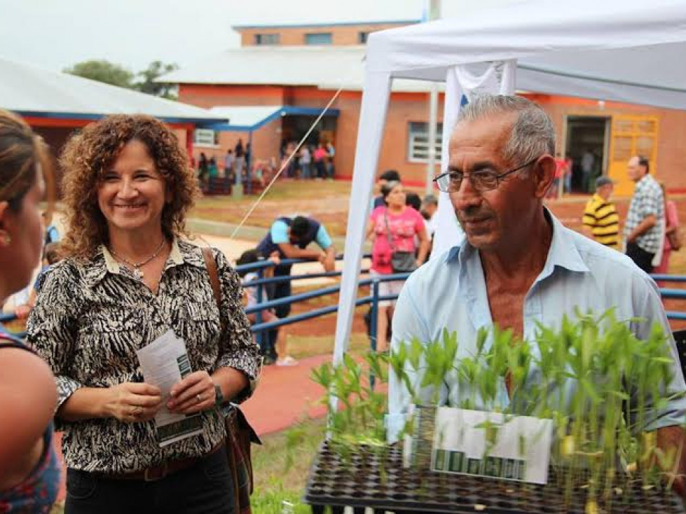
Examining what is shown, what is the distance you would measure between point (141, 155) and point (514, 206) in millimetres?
1237

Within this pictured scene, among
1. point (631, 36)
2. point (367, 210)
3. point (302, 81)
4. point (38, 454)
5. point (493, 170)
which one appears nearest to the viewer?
point (38, 454)

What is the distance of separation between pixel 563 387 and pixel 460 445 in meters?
0.22

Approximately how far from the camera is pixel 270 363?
9377mm

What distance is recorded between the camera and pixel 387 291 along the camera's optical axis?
30.7ft

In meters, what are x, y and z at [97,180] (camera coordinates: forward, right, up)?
(2.94, -0.76, 0.24)

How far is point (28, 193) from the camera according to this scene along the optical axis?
160 cm

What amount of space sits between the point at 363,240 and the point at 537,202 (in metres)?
3.78

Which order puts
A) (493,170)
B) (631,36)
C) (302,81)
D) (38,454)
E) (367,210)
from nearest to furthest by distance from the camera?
(38,454) → (493,170) → (631,36) → (367,210) → (302,81)

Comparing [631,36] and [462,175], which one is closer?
[462,175]

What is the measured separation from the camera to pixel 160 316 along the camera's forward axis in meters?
2.80

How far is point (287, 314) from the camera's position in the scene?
922cm

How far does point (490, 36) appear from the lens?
5494 mm

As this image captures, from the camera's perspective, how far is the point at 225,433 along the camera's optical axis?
3011 mm

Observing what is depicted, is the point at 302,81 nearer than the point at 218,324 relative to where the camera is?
No

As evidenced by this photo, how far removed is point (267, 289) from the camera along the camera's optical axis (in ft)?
30.3

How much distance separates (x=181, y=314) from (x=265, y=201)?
106 feet

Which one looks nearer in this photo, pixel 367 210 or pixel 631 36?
pixel 631 36

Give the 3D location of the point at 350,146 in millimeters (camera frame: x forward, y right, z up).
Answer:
(40656, 300, 4745)

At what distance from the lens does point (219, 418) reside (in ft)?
9.70

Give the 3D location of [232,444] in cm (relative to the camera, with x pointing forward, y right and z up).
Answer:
(305, -35, -60)

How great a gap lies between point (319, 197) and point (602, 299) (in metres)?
33.2

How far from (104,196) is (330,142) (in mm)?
38677
